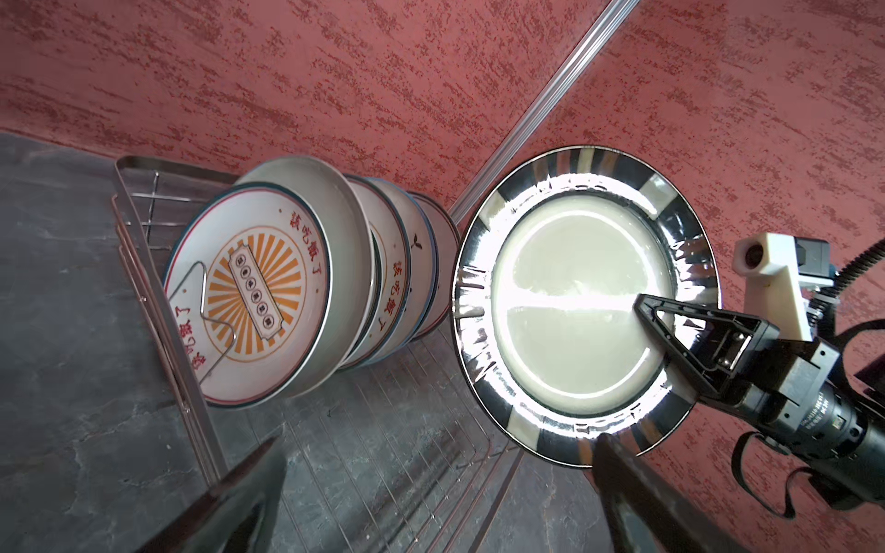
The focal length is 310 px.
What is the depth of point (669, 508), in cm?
6.5
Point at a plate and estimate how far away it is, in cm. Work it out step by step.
Pixel: (265, 261)
Opposite edges: (222, 194), (285, 386)
Span in the image = √((285 − 222)² + (386 − 194)²) = 202 px
Physical span ≈ 17.6 cm
Depth = focal length × physical span / span in the image = 310 × 17.6 / 202 = 27.0 cm
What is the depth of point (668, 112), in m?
0.63
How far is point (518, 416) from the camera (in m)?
0.23
